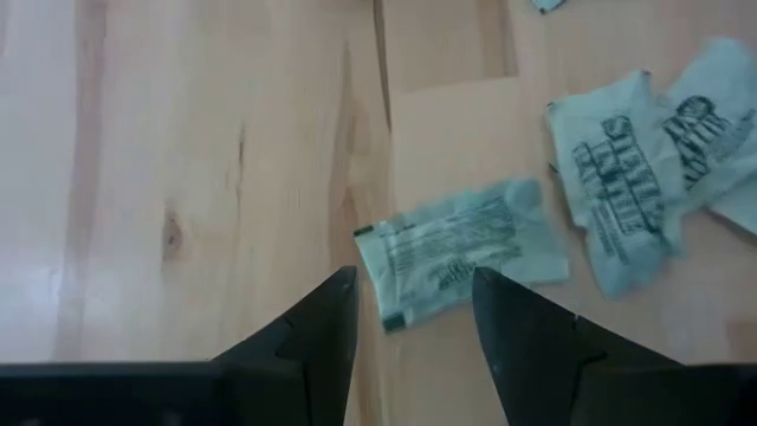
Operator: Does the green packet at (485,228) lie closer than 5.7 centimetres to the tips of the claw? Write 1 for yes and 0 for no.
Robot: 1
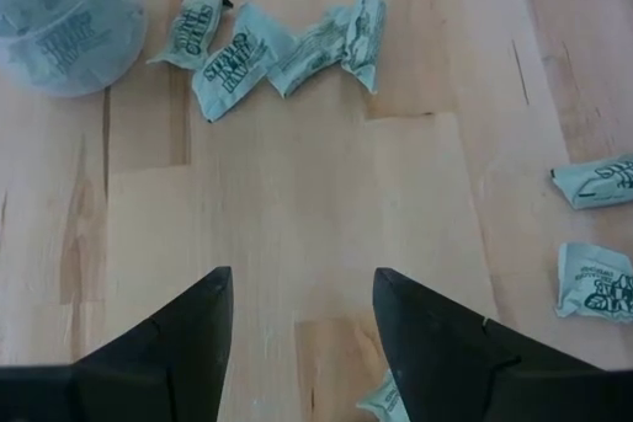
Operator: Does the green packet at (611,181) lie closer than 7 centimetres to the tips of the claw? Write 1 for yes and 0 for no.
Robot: 0
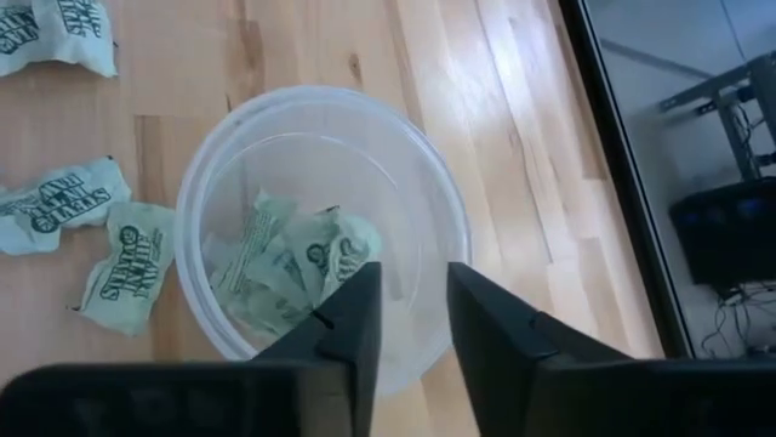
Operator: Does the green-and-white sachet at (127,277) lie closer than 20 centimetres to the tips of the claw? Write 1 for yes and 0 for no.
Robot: 1
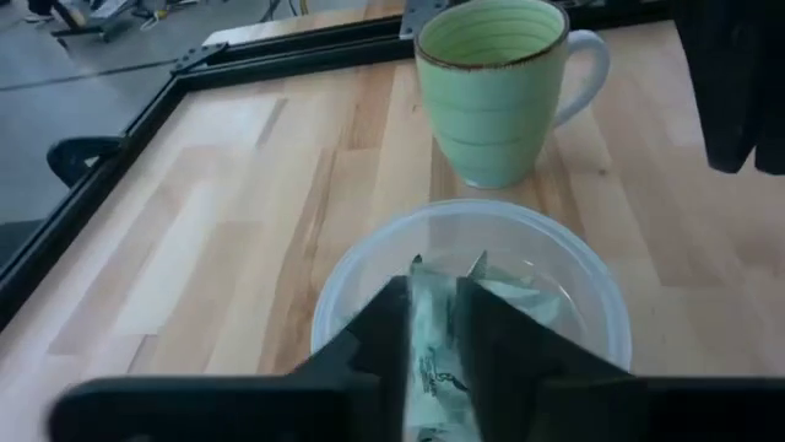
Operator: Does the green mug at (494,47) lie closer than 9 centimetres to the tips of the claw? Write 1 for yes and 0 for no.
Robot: 0
